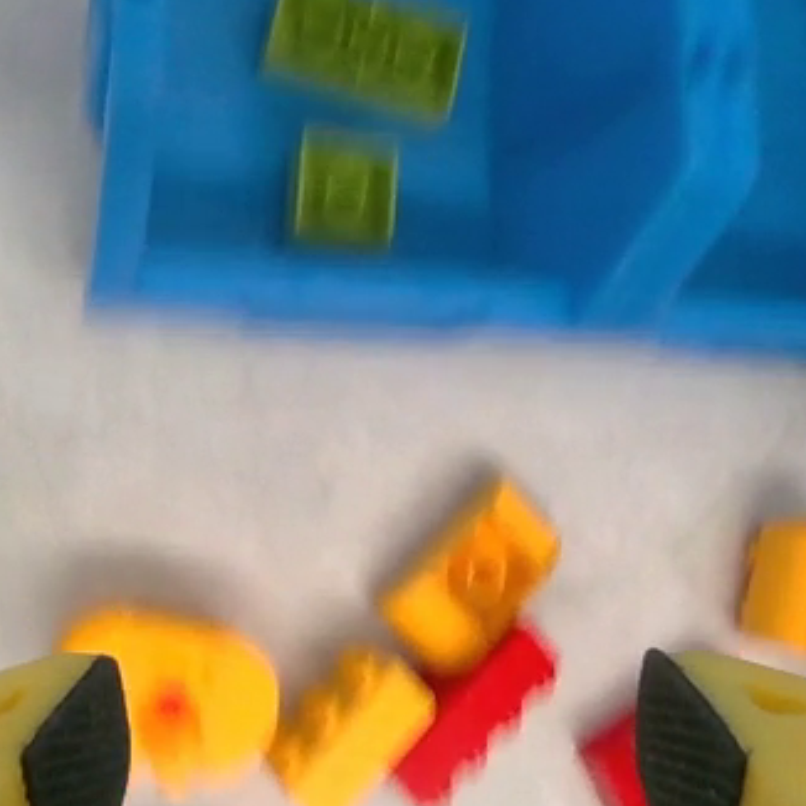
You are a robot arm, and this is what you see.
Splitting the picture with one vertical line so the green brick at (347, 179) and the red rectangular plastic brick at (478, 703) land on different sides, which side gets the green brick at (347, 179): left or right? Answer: left
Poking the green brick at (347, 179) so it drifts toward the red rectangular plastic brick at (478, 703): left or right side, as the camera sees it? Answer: left
